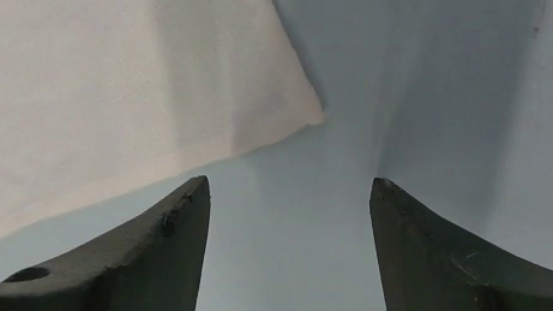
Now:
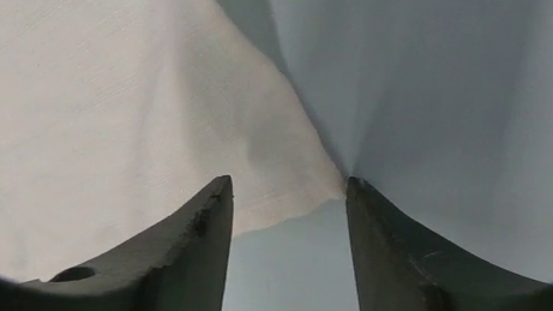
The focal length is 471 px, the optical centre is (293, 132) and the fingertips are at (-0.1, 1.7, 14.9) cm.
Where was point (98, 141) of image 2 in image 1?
[58, 64]
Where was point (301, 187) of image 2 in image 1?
[279, 112]
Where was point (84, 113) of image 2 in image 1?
[40, 34]
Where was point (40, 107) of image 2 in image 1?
out of view
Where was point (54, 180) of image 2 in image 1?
[10, 114]
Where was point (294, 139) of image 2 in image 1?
[275, 61]
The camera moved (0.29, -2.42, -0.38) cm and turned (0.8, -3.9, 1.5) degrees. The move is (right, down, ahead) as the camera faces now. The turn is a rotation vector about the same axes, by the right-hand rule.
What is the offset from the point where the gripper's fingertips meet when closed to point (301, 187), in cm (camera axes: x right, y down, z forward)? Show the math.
In image 1: (279, 112)
Lens distortion: small
With the camera's turn undone = (279, 112) rotated by (-0.8, 3.9, -1.5) degrees = (311, 119)
Shift in y = 119 − 187 = -68 px
Pixels from centre = 119 − 132 = -13 px
Depth = (focal length × move down − pixels from centre × move ahead) ÷ shift = (471 × (-2.42) − (-13) × (-0.38)) ÷ (-68) = (-1139.82 − 4.94) ÷ (-68) = -1144.76 ÷ (-68) = 16.8 cm
Right of the camera = (x − centre x) × depth ÷ focal length = (301 − 293) × 16.8 ÷ 471 = 0.3 cm
Down from the camera = (y − centre y) × depth ÷ focal length = (187 − 132) × 16.8 ÷ 471 = 2.0 cm
Offset = (right, down, depth) − fingertips = (0.3, 2.0, 16.8) − (-0.1, 1.7, 14.9) = (0.4, 0.3, 1.9) cm
Would the fingertips close on that exact spot? maybe
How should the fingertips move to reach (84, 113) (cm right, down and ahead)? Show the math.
In image 1: (40, 34)
Lens distortion: small
With the camera's turn undone = (40, 34) rotated by (-0.8, 3.9, -1.5) degrees = (78, 50)
Shift in y = 50 − 113 = -63 px
Pixels from centre = 50 − 132 = -82 px
Depth = (focal length × move down − pixels from centre × move ahead) ÷ shift = (471 × (-2.42) − (-82) × (-0.38)) ÷ (-63) = (-1139.82 − 31.16) ÷ (-63) = -1170.98 ÷ (-63) = 18.6 cm
Right of the camera = (x − centre x) × depth ÷ focal length = (84 − 293) × 18.6 ÷ 471 = -8.3 cm
Down from the camera = (y − centre y) × depth ÷ focal length = (113 − 132) × 18.6 ÷ 471 = -0.8 cm
Offset = (right, down, depth) − fingertips = (-8.3, -0.8, 18.6) − (-0.1, 1.7, 14.9) = (-8.2, -2.5, 3.7) cm
Would the fingertips close on that exact spot? no
